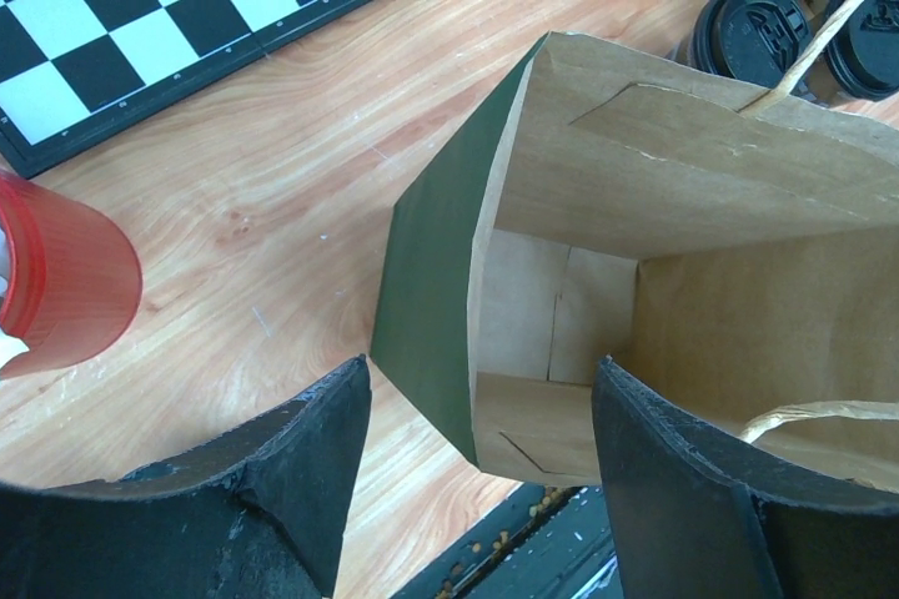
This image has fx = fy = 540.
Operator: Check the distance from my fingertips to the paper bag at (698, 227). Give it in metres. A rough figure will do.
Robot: 0.22
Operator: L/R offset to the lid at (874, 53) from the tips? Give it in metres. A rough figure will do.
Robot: right by 0.29
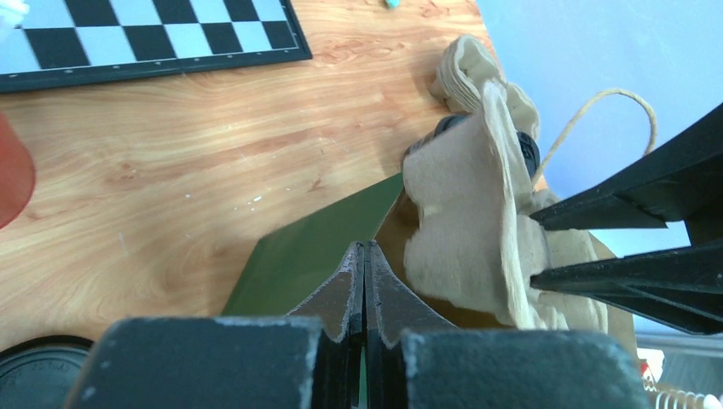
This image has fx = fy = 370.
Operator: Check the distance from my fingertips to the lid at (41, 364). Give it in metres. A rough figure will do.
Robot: 0.25
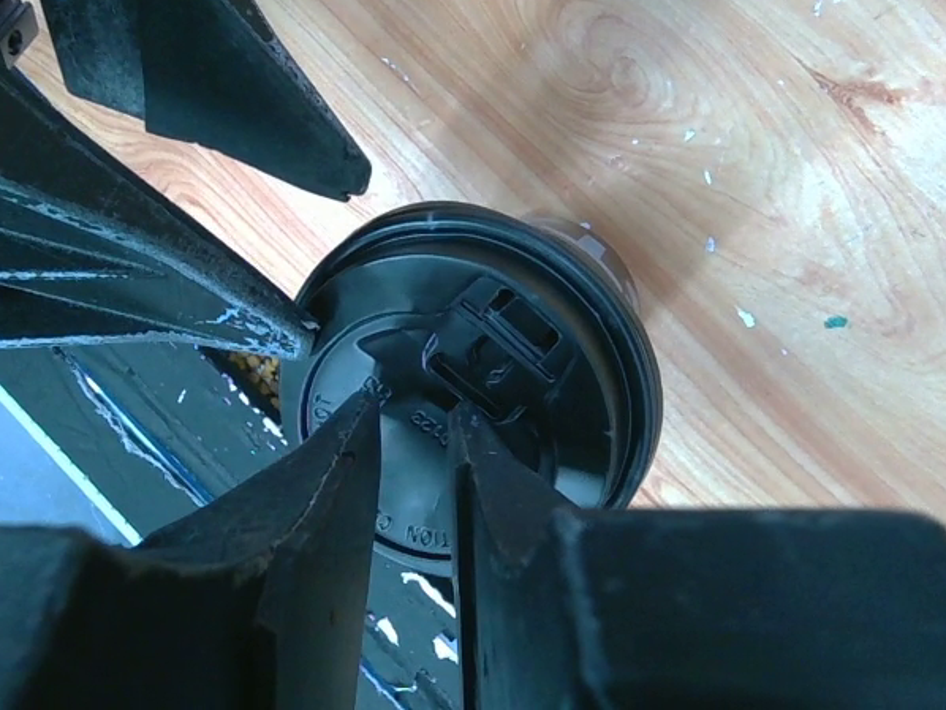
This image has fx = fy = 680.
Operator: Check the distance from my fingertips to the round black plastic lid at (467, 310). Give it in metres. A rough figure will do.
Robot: 0.03
